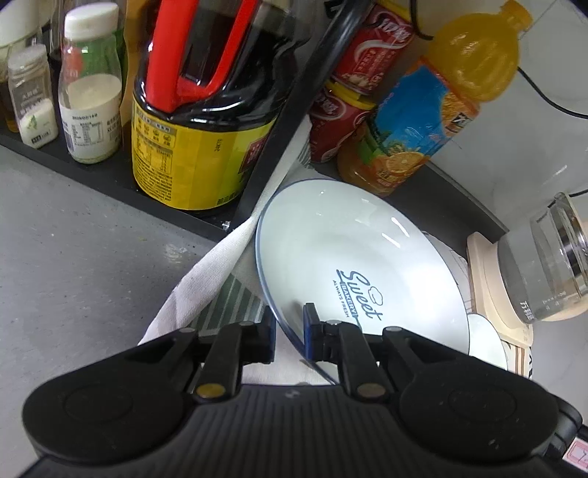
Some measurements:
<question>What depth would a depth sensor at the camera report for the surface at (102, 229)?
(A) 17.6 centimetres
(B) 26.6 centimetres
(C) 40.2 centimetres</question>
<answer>(A) 17.6 centimetres</answer>
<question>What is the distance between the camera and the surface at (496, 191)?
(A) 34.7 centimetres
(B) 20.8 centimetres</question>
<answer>(A) 34.7 centimetres</answer>
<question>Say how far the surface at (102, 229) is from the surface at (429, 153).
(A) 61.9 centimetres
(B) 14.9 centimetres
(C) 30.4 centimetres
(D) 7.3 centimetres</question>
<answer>(C) 30.4 centimetres</answer>
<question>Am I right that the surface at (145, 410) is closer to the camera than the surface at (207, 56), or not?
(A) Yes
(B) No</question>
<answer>(A) Yes</answer>
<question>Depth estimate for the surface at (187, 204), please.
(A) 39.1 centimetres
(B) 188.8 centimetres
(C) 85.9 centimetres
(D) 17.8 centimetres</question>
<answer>(D) 17.8 centimetres</answer>
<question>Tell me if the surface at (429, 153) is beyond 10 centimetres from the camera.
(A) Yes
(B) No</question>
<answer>(A) Yes</answer>
